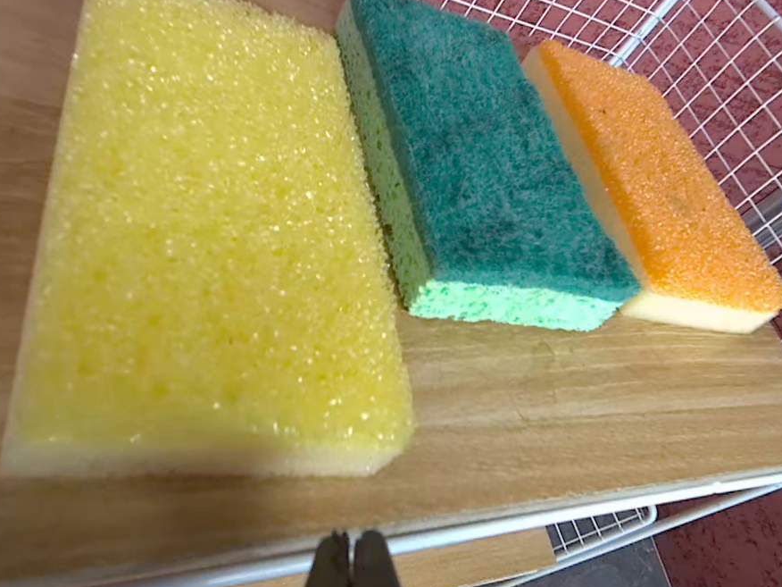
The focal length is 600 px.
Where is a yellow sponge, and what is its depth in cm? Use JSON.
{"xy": [207, 344], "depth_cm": 10.3}
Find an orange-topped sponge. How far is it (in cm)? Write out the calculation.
Pixel: (671, 221)
Edges: (539, 45), (724, 330)
Apparent size = √((724 − 539)² + (330 − 45)²) = 340 px
Physical size ≈ 12.4 cm
Distance from the camera = focal length × physical size / apparent size = 600 × 12.4 / 340 = 21.9 cm
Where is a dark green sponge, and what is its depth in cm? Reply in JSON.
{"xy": [504, 251], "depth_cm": 15.4}
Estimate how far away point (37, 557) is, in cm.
9.3
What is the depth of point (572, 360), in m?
0.18
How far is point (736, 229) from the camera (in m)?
0.23
